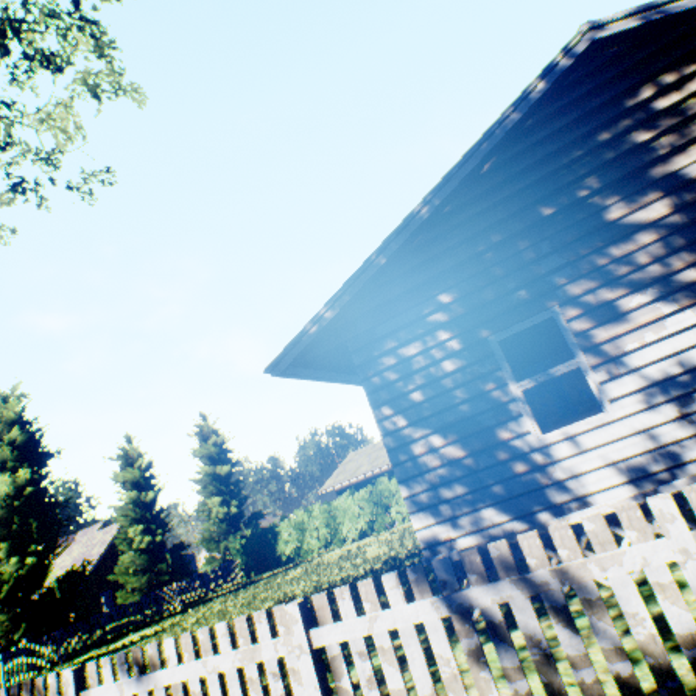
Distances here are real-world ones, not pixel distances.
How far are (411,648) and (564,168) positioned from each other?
248 inches

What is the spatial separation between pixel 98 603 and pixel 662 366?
159 feet

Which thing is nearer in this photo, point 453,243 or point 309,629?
point 309,629

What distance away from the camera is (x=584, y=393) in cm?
1549

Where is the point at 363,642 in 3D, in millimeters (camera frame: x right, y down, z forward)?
(108, 1933, 3439)

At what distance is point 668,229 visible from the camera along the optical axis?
621cm

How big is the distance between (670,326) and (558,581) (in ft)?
15.0

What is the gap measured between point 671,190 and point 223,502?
3742cm

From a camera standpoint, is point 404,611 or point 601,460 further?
point 601,460

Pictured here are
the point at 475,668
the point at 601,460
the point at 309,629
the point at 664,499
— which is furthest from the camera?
the point at 601,460

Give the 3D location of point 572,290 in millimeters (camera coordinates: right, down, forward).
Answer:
(3051, -798, 6672)

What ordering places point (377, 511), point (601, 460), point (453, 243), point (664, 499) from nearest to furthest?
point (664, 499)
point (601, 460)
point (453, 243)
point (377, 511)

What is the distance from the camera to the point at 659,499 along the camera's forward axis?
2657mm

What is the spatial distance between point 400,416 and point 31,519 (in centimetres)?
2452

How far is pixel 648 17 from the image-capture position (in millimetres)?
6077

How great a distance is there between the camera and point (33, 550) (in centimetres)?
2449

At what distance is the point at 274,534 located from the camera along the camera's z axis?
34.4m

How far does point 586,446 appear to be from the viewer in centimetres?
642

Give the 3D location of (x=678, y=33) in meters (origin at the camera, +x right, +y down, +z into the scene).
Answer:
(4.46, -4.25, 6.36)

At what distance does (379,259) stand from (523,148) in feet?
8.84

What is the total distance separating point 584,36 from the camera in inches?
253

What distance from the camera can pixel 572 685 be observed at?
422cm

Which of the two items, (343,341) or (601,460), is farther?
(343,341)
